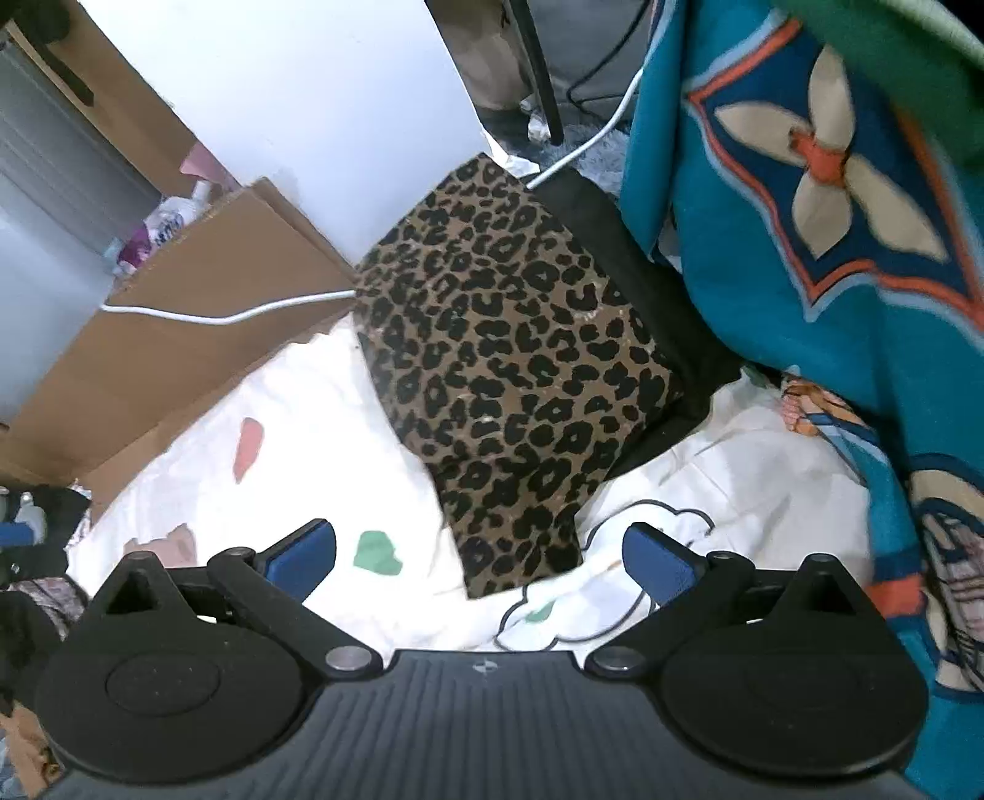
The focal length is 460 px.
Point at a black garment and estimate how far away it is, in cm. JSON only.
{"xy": [695, 354], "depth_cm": 33.3}
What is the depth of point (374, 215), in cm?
44.1
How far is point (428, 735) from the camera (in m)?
0.044
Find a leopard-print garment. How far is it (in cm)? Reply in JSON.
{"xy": [514, 368], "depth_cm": 33.7}
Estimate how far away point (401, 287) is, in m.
0.384
